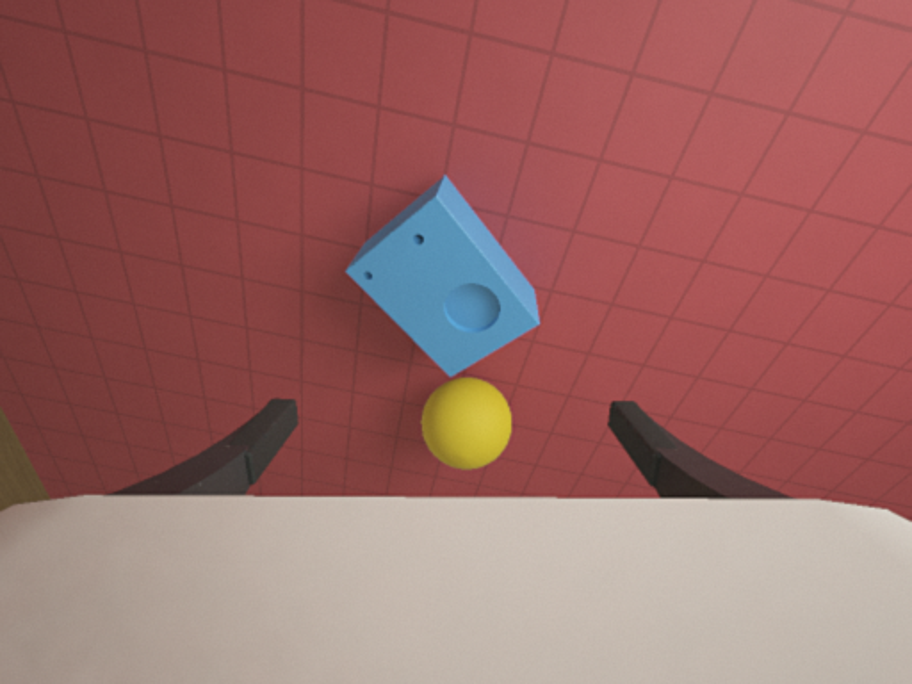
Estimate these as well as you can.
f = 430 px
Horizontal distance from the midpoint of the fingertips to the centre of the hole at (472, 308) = 1.7 inches
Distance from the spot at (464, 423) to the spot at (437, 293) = 3.6 inches
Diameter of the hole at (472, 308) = 1.3 inches
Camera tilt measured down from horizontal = 56 deg
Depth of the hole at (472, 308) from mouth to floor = 0.2 inches
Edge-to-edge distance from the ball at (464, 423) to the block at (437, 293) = 0.7 inches
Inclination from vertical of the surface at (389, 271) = 90 deg
